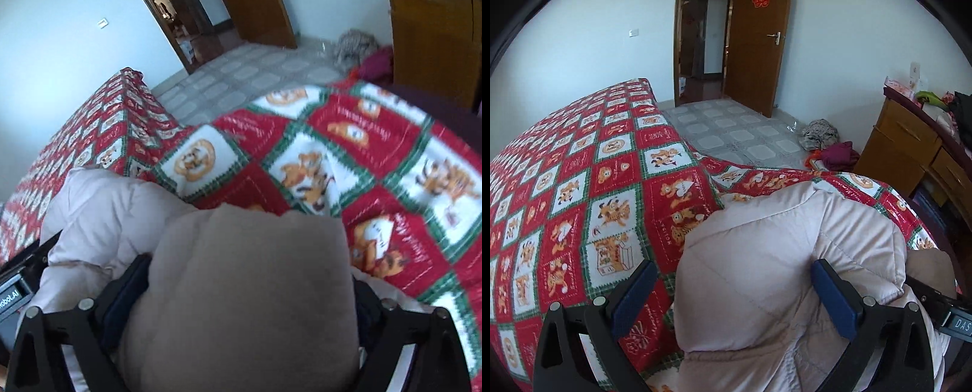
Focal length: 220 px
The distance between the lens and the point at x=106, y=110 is 0.60 m.
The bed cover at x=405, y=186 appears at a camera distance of 0.14 m.
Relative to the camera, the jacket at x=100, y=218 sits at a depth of 0.12 m.
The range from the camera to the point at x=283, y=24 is 1.40 m.
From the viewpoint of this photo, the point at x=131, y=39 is 1.47 m away.
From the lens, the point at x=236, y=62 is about 1.77 m away.
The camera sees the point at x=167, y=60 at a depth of 1.80 m.
